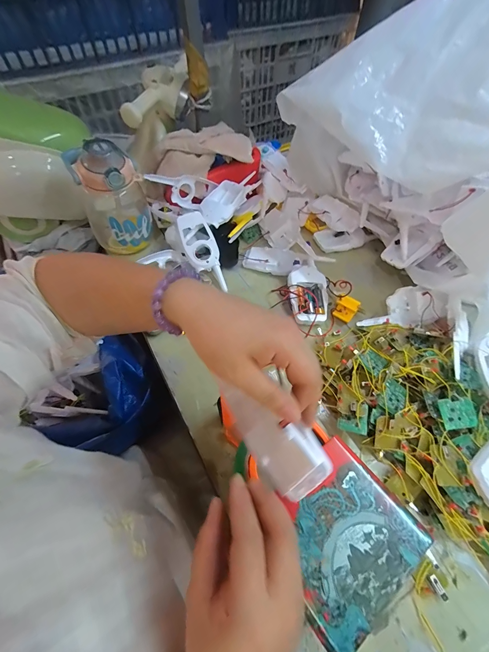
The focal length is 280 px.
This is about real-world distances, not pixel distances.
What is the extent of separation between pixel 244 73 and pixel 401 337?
1115mm

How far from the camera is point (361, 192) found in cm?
55.8

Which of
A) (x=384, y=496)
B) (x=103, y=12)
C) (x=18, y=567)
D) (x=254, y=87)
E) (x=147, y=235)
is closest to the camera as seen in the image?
(x=18, y=567)

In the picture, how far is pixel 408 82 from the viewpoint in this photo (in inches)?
13.29

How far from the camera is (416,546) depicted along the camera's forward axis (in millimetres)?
226

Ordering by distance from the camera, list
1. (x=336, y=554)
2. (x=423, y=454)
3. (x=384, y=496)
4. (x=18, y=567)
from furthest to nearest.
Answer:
(x=423, y=454) → (x=384, y=496) → (x=336, y=554) → (x=18, y=567)

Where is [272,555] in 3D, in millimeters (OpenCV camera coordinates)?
(17, 143, 173)

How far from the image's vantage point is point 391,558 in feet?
0.729

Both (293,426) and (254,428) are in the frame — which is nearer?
(293,426)

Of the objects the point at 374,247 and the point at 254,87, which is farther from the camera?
the point at 254,87

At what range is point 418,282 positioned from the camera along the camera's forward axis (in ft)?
1.478

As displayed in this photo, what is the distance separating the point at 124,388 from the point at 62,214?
16.97 inches

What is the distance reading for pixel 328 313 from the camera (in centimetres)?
45.5

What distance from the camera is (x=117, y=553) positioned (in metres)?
0.228

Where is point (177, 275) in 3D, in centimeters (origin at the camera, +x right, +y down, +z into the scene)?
(-5.2, -3.9, 21.5)

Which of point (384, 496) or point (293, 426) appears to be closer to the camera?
point (293, 426)

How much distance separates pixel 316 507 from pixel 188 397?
0.700 ft

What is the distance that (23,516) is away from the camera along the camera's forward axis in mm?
190

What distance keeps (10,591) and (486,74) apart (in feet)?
1.922

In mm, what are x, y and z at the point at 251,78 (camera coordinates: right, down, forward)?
(27, -912, 1031)

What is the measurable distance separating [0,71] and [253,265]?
0.796 metres

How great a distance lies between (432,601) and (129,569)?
292mm

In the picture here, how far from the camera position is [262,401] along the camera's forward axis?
0.642 feet
